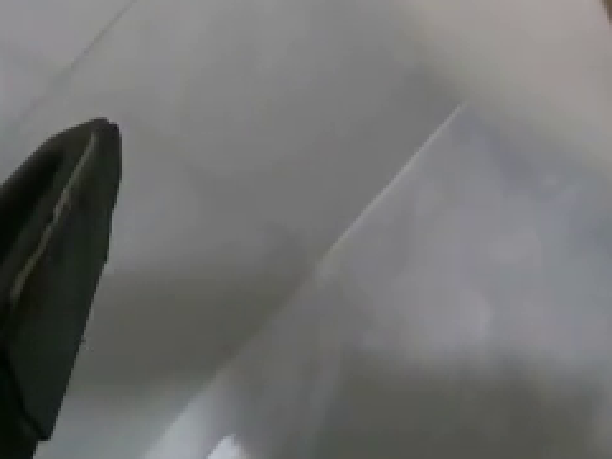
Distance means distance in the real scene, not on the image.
(1) Give an estimate of the distance between point (x=308, y=120) and point (x=321, y=97).
Solution: 0.025 m
(2) I need to know which is nearer the camera, point (x=544, y=336) or point (x=102, y=419).
Solution: point (x=544, y=336)
(3) Compute the norm of the vector from point (x=544, y=336) to point (x=559, y=368).
Solution: 0.034 m
